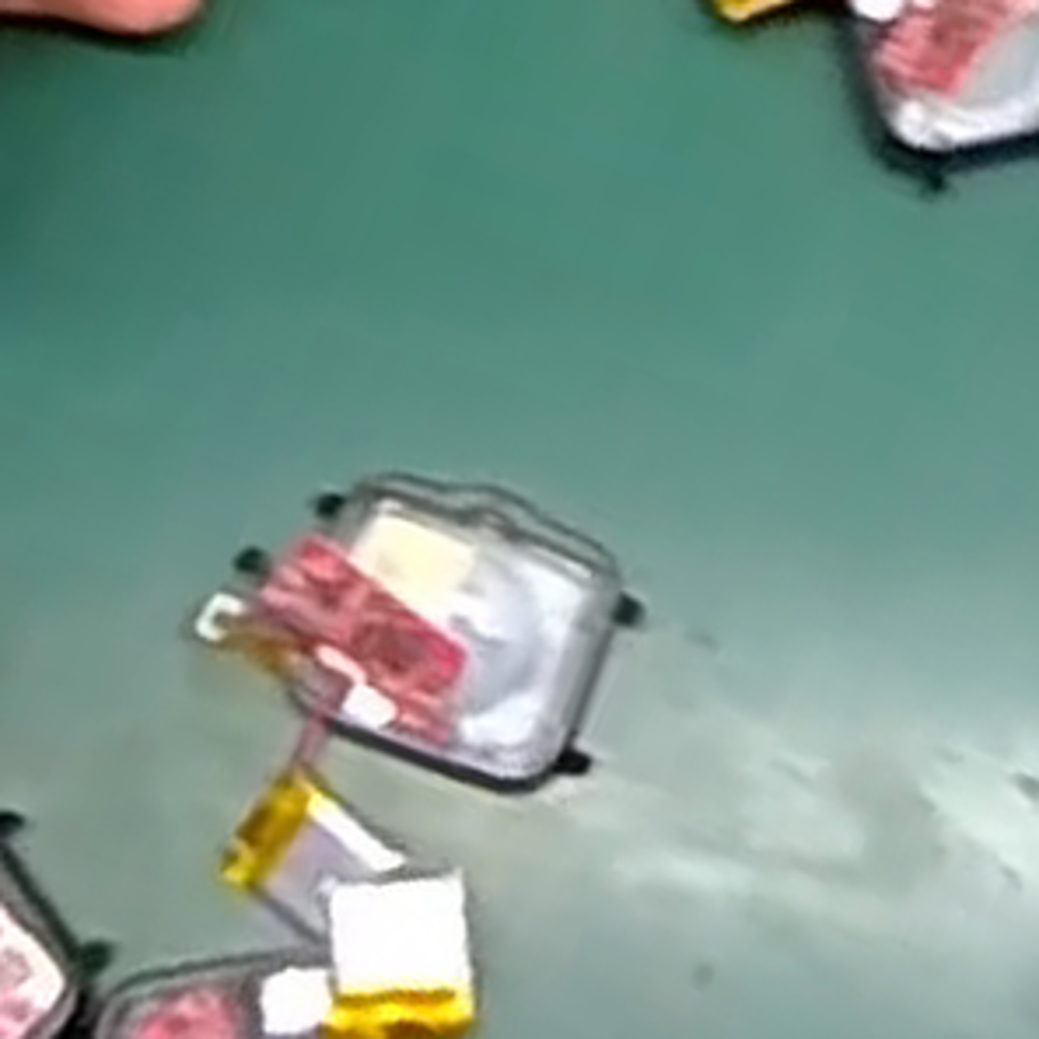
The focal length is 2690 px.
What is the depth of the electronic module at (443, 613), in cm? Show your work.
Opposite edges: (199, 610), (587, 762)
Physical size ≈ 6.0 cm
Size in the image = √((587 − 199)² + (762 − 610)²) = 417 px
Distance from the camera = focal length × physical size / size in the image = 2690 × 6.0 / 417 = 38.7 cm
